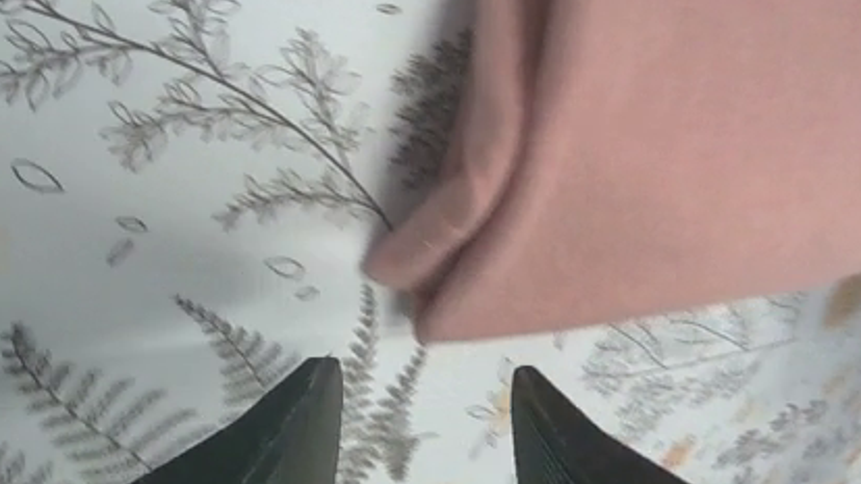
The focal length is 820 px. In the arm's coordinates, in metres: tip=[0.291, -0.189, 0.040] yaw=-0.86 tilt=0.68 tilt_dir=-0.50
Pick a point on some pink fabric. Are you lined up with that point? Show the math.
Pink fabric: at (783, 3)
Spot straight below the gripper: (321, 287)
Error right in the picture ~ 0.102 m
Error up in the picture ~ 0.047 m
Picture right, in the arm's axes = (cos(yaw), sin(yaw)) = (cos(-0.86), sin(-0.86)) = (0.652, -0.758)
Picture up, in the arm's axes = (-sin(yaw), cos(yaw)) = (0.758, 0.652)
Move = error right * picture right + error up * picture up = 0.102 * (0.652, -0.758) + 0.047 * (0.758, 0.652) = (0.102, -0.047) m
Goal = tip + move = (0.291, -0.189) + (0.102, -0.047) = (0.393, -0.236) m
Distance to move = sqrt(0.102**2 + (-0.047)**2) = 0.112 m
Lined up (within 0.02 m)? 0.112 >= 0.02, so no
